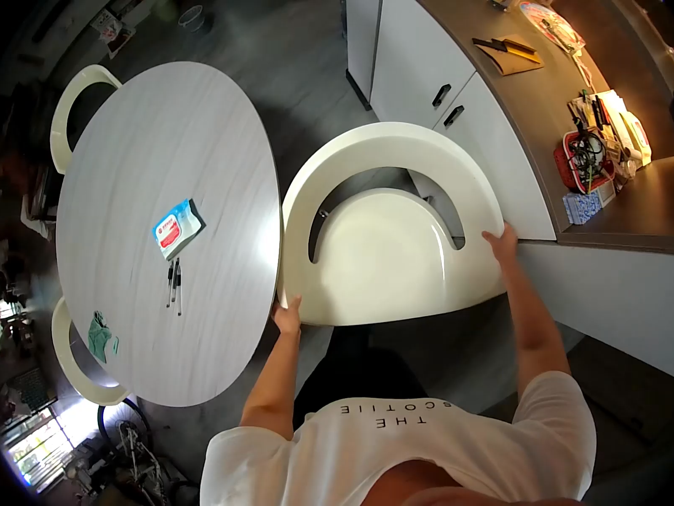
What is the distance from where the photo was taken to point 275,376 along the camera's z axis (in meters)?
0.436

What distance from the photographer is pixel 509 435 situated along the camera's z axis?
177mm

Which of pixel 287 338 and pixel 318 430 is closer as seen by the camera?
pixel 318 430

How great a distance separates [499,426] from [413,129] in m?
0.596

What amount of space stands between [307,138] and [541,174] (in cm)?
120.5

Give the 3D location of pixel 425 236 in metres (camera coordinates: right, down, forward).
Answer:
(0.279, -0.053, 0.783)

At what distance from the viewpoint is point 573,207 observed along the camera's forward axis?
1.082 feet

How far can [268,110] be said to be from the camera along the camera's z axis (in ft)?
4.203

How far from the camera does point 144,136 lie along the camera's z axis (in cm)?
56.1

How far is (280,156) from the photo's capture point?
4.362 feet

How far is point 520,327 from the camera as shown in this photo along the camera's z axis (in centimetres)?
36.9

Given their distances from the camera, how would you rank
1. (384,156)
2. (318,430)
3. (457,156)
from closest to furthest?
(318,430) → (457,156) → (384,156)

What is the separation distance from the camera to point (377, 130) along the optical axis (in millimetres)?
549

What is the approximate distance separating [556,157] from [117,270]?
3.811 ft

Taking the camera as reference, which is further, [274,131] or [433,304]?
[274,131]

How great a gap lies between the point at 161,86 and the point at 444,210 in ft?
3.777

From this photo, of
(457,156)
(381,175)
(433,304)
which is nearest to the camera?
(457,156)

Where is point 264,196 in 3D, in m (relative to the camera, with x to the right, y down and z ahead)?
(-0.164, -0.126, 0.556)

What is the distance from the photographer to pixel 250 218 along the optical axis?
0.560 m

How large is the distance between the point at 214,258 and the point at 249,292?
0.399ft

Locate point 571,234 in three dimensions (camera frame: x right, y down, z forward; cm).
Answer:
(46.3, -3.4, 35.2)

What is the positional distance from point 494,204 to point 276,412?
24.67 inches

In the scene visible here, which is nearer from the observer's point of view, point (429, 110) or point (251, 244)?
point (251, 244)
